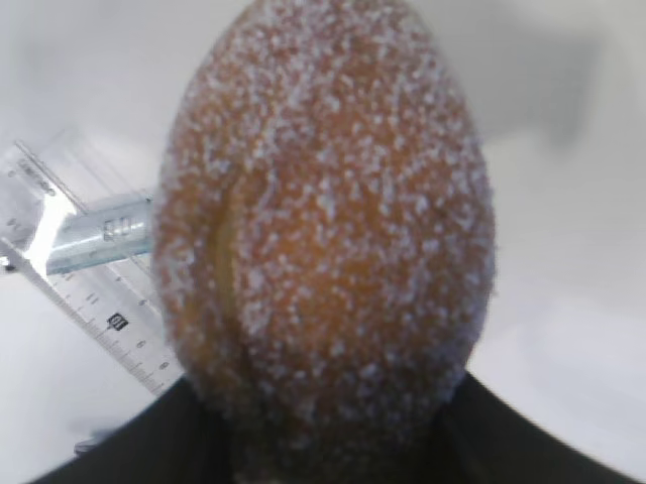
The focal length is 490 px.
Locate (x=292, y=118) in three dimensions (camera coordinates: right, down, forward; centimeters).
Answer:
(-0.4, -1.4, 6.5)

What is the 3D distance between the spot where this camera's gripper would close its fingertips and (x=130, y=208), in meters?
0.066

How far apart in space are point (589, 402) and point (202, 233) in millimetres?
163

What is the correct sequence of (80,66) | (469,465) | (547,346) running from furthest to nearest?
(547,346)
(80,66)
(469,465)

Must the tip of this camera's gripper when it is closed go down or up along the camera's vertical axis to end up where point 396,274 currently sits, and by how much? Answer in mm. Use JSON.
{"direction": "up", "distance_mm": 19}

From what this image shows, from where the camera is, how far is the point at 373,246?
63 millimetres

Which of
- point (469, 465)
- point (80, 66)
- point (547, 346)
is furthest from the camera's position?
point (547, 346)

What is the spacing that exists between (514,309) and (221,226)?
4.83 inches

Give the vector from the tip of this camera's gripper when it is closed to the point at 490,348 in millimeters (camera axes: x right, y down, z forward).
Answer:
(56, 16, 44)

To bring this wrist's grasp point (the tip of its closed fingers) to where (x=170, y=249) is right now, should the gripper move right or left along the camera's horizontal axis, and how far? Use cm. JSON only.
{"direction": "left", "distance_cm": 2.0}

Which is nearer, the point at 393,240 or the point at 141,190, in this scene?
the point at 393,240

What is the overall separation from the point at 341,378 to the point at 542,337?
122mm

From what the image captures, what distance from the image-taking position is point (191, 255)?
0.219 ft

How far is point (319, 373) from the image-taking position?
65 mm

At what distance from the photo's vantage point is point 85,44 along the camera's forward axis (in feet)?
0.433

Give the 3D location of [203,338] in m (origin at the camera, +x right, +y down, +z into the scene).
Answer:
(-0.017, 0.016, 0.068)

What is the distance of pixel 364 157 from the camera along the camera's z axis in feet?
0.209

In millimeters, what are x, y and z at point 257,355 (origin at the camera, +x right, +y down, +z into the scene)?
(-9, 18, 67)

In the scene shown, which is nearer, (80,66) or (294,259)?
(294,259)

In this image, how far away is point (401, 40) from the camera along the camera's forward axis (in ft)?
0.223

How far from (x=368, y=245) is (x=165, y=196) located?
0.029 meters

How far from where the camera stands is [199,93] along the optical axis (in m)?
0.070

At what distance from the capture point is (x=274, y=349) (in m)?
0.065

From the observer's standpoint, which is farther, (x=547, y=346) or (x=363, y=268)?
(x=547, y=346)

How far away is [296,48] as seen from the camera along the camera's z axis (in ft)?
0.220

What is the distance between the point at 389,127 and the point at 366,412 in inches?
1.51
